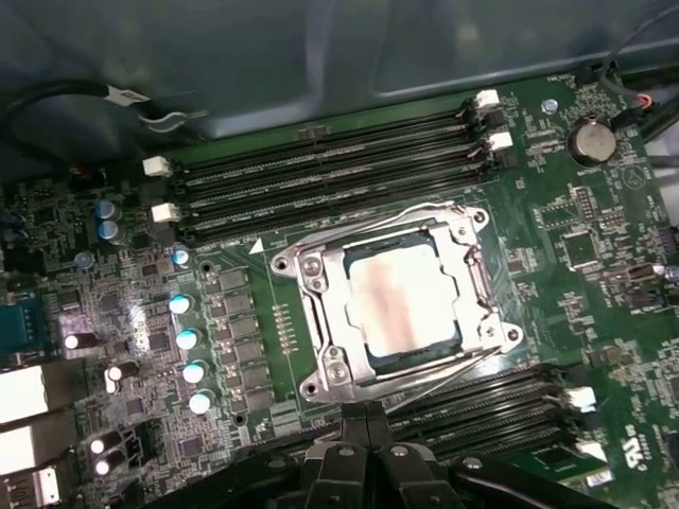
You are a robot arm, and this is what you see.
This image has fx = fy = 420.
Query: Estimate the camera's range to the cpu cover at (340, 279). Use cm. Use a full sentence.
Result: In this image, the depth of the cpu cover at (340, 279) is roughly 18.1 cm.
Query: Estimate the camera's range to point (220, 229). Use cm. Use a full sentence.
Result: In this image, the depth of point (220, 229) is roughly 18.4 cm.
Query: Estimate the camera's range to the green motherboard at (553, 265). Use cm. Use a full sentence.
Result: In this image, the depth of the green motherboard at (553, 265) is roughly 19.7 cm.
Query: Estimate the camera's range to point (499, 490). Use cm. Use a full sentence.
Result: In this image, the depth of point (499, 490) is roughly 9.8 cm.
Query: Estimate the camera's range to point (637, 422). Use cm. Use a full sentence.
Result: In this image, the depth of point (637, 422) is roughly 19.1 cm.
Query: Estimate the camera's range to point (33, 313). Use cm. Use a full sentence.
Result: In this image, the depth of point (33, 313) is roughly 17.2 cm.
